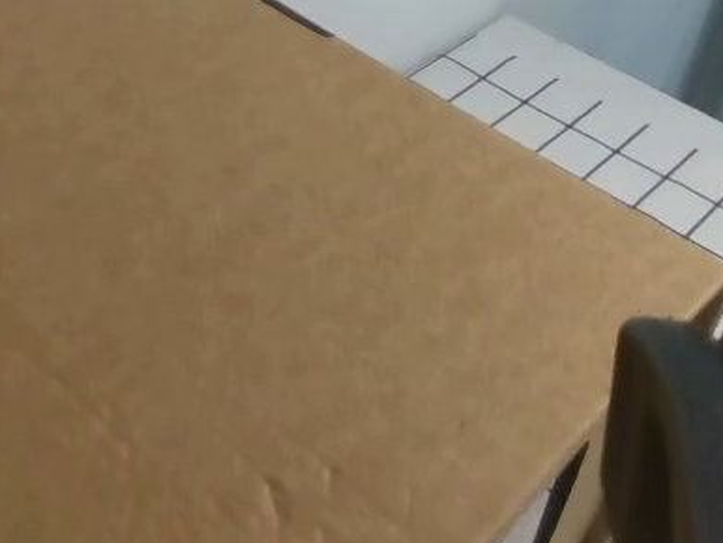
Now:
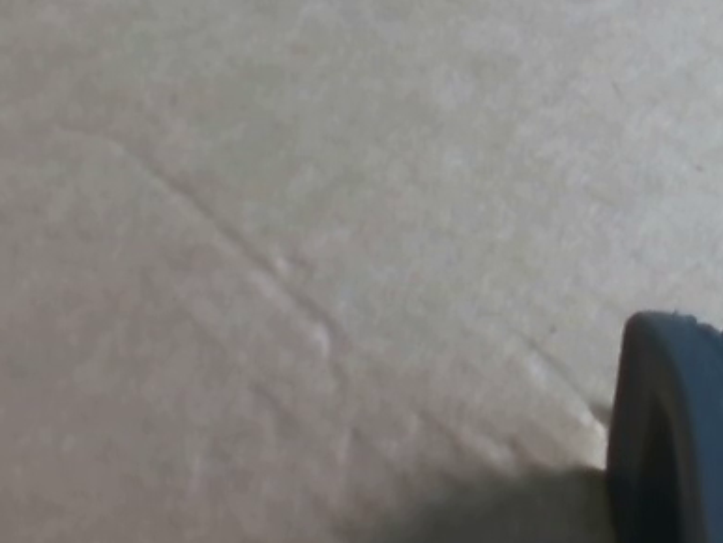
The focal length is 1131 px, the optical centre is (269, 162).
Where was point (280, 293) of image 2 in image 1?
[109, 425]
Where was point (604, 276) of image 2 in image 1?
[284, 409]
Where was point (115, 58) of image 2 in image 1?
[29, 307]
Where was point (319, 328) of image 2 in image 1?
[129, 442]
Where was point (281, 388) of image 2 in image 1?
[107, 472]
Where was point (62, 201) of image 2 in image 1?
out of view
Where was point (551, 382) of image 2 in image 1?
[247, 463]
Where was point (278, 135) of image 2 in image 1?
[115, 344]
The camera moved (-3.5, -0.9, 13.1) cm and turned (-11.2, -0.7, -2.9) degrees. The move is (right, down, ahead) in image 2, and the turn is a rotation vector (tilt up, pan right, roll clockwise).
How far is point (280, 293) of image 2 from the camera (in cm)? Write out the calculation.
Same point in image 1: (109, 425)
Lens distortion: small
Corrected for the turn = (109, 425) rotated by (11.2, 0.7, 2.9) degrees = (120, 191)
Shift in x = 120 − 280 = -160 px
Pixels from centre = 120 − 269 = -149 px
Depth = (focal length × move right − pixels from centre × move ahead) ÷ shift = (1131 × (-3.5) − (-149) × 13.1) ÷ (-160) = (-3958.5 − (-1951.9)) ÷ (-160) = -2006.6 ÷ (-160) = 12.5 cm
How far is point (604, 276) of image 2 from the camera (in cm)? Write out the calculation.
Same point in image 1: (284, 409)
Lens distortion: small
Corrected for the turn = (284, 409) rotated by (11.2, 0.7, 2.9) degrees = (291, 185)
Shift in x = 291 − 604 = -313 px
Pixels from centre = 291 − 269 = 22 px
Depth = (focal length × move right − pixels from centre × move ahead) ÷ shift = (1131 × (-3.5) − 22 × 13.1) ÷ (-313) = (-3958.5 − 288.2) ÷ (-313) = -4246.7 ÷ (-313) = 13.6 cm
